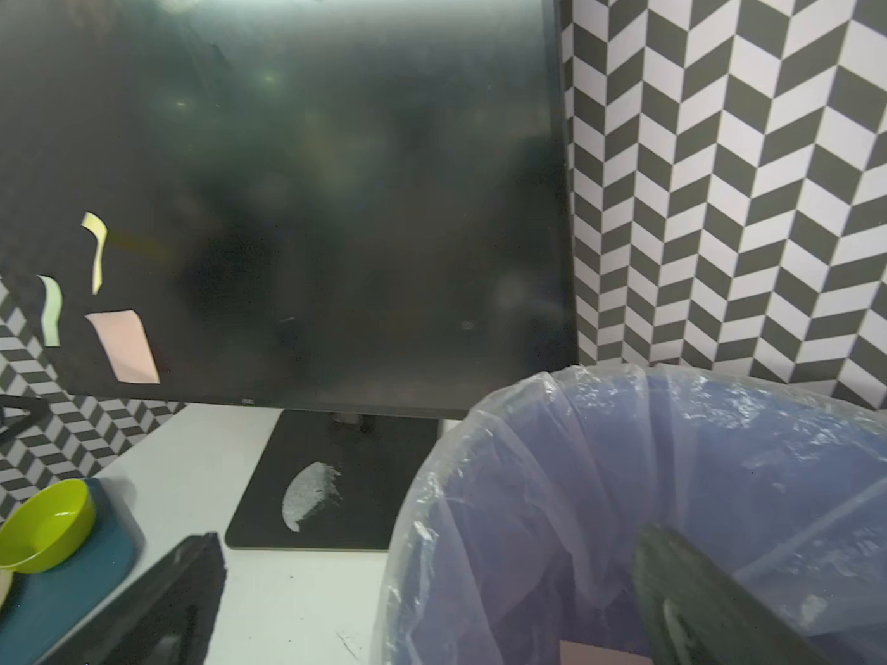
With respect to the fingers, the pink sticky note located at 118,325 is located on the left.
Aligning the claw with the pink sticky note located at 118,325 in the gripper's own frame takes 28 cm left and 12 cm down.
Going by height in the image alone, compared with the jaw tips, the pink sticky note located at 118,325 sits higher.
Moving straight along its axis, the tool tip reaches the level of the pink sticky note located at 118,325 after 31 cm.
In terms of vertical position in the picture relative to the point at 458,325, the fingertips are further down.
